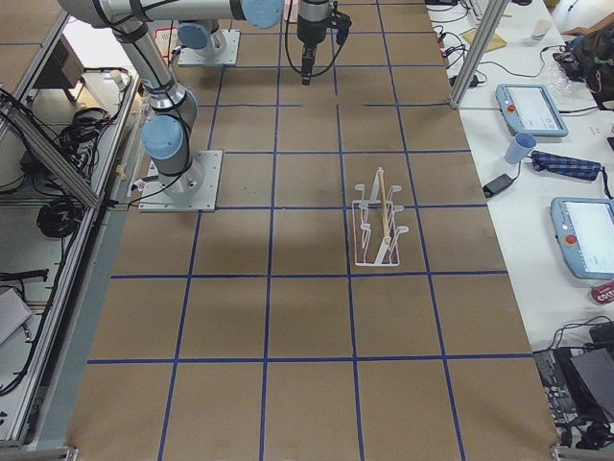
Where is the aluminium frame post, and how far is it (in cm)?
(492, 19), 109.8 cm
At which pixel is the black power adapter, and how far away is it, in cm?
(504, 180), 130.1 cm
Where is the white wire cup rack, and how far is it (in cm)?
(375, 231), 112.6 cm
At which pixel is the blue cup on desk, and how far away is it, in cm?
(522, 144), 130.3 cm
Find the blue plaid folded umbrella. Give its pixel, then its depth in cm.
(544, 162), 132.5 cm
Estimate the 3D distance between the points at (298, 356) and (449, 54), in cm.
151.3
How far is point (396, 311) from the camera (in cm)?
100.6
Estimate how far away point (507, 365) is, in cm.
93.2
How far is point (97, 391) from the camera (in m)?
0.908
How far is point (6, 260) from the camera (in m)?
1.793
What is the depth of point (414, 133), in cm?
134.3
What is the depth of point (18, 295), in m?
1.672
